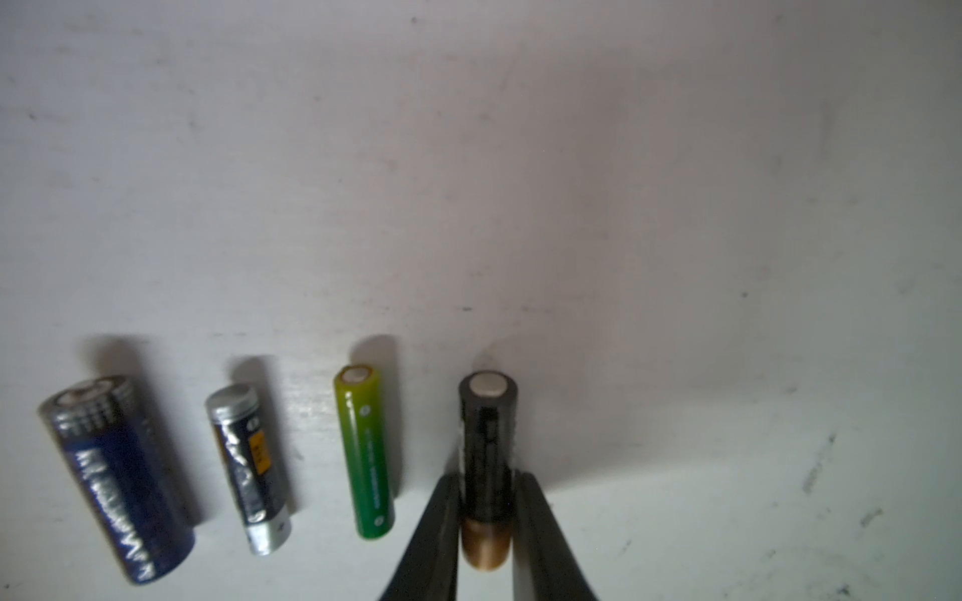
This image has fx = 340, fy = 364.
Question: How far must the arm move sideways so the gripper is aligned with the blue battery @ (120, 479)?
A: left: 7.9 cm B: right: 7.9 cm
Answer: A

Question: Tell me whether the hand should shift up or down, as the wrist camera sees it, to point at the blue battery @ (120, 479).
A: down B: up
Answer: B

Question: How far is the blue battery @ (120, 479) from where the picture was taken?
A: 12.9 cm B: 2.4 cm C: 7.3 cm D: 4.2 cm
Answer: C

